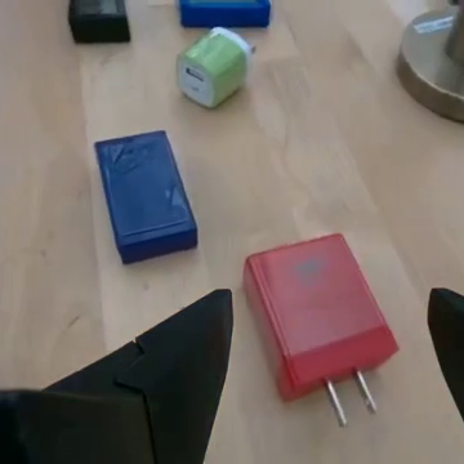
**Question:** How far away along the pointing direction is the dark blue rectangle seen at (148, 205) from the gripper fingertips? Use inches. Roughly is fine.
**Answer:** 3 inches or so.

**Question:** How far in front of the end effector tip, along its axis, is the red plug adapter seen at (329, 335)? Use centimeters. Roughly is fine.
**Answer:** I'd say 3 centimeters.

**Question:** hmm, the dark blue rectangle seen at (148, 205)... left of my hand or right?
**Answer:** Left, I think.

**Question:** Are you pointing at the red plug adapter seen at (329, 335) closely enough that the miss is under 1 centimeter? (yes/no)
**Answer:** No.

